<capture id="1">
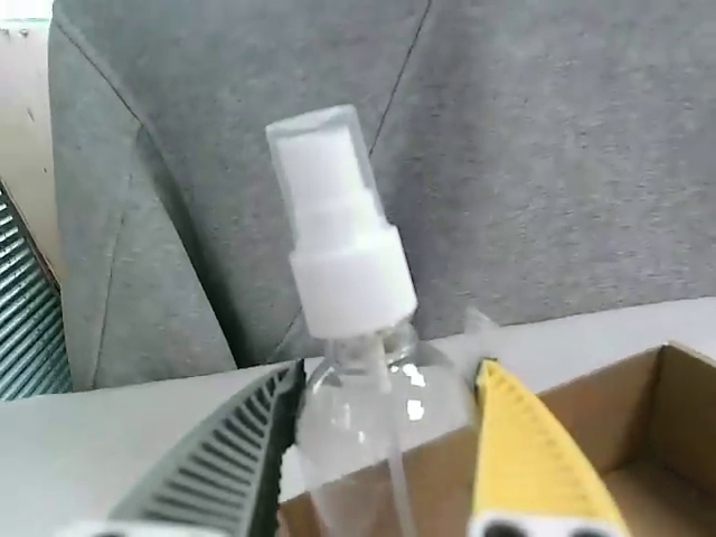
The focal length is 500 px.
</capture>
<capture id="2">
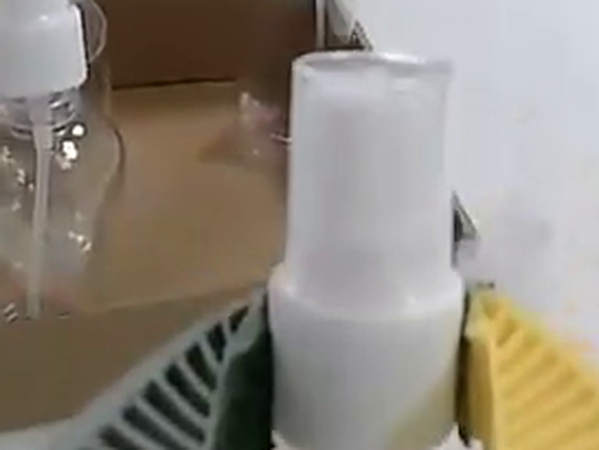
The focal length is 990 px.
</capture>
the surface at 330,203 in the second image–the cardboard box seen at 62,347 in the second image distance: 18.5 cm
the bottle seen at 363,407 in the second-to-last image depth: 10.5 cm
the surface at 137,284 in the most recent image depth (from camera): 34.2 cm
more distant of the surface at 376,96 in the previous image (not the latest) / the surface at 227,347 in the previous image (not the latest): The surface at 227,347 in the previous image (not the latest)
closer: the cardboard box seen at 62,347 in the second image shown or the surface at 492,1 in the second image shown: The cardboard box seen at 62,347 in the second image shown
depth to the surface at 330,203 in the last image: 11.2 cm
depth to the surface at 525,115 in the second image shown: 43.2 cm
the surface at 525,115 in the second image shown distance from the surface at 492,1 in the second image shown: 9.1 cm
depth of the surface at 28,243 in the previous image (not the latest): 85.2 cm
